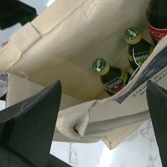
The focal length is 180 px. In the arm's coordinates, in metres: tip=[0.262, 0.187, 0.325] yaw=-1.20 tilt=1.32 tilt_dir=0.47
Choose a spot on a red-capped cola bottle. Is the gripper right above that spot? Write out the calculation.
Red-capped cola bottle: at (160, 6)
Where the gripper would land: (153, 122)
Offset right in the picture: about 0.057 m
Offset up in the picture: about 0.147 m
Picture right, in the arm's axes = (cos(yaw), sin(yaw)) = (cos(-1.20), sin(-1.20)) = (0.362, -0.932)
Picture up, in the arm's axes = (-sin(yaw), cos(yaw)) = (0.932, 0.362)
Move = offset right * picture right + offset up * picture up = 0.057 * (0.362, -0.932) + 0.147 * (0.932, 0.362) = (0.158, 0.000) m
New position = tip + move = (0.262, 0.187) + (0.158, 0.000) = (0.420, 0.187) m
Distance to move = sqrt(0.158^2 + 0.000^2) = 0.158 m
Lined up (within 0.02 m)? 0.158 >= 0.02, so no
